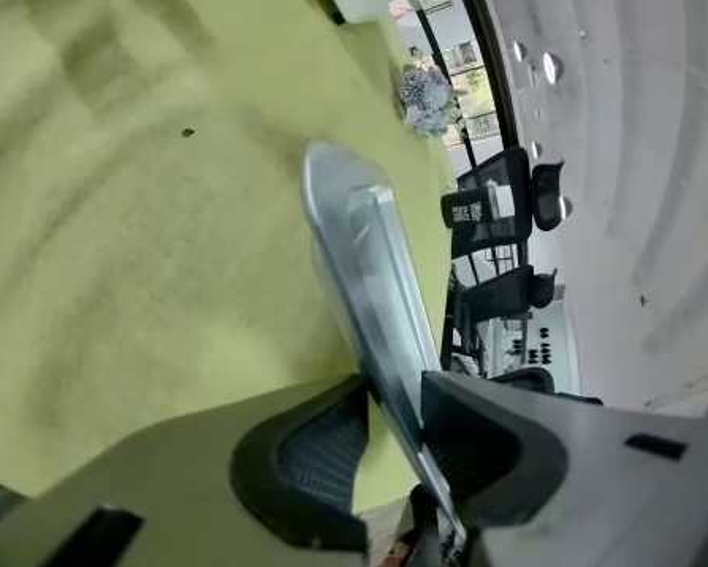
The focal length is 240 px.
- Could you estimate how far the spot at pixel x=490, y=290 is from the camera (inches)? Round it. Number only.
= 49
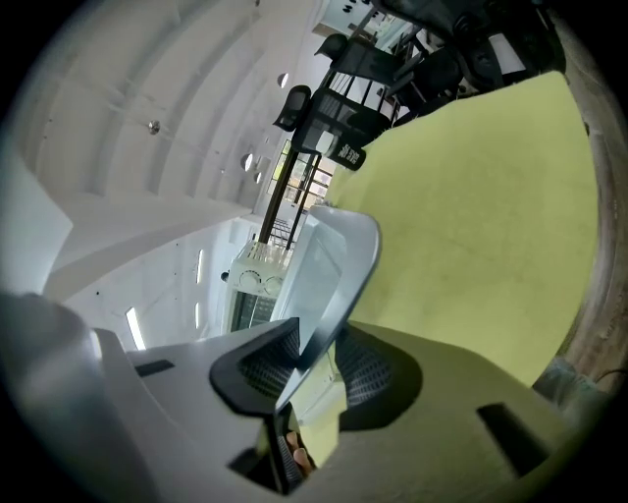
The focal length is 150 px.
- Could you estimate how far the spot at pixel x=262, y=244 is from the camera (inches)? Round it. Number only.
= 23
